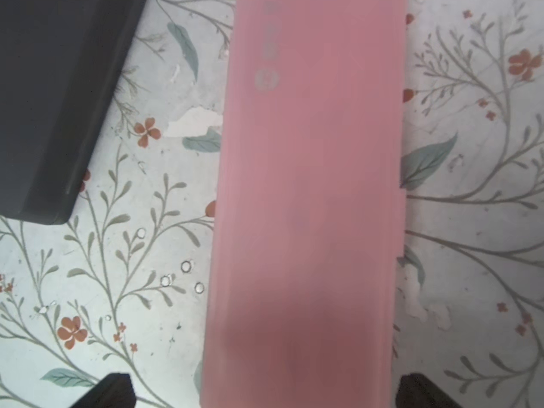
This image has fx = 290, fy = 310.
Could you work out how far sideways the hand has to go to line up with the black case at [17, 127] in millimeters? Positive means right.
-120
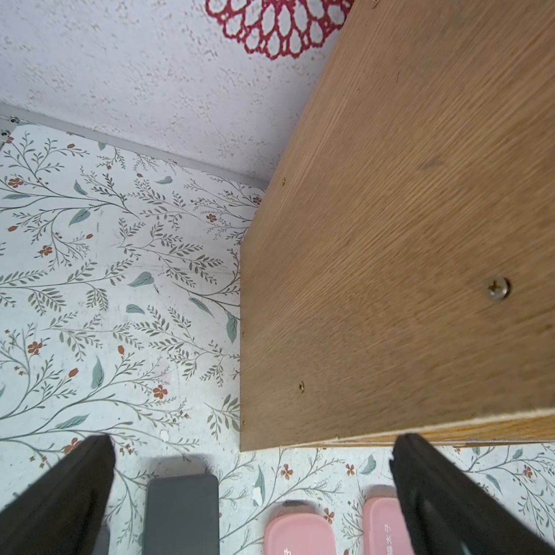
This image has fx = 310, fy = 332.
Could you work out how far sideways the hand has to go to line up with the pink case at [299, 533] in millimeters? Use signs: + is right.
39
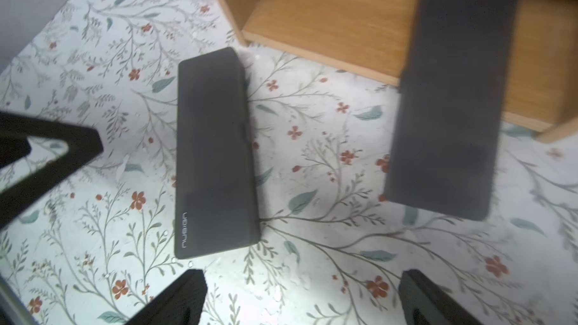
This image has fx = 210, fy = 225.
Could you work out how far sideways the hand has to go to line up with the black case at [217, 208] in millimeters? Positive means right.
-78
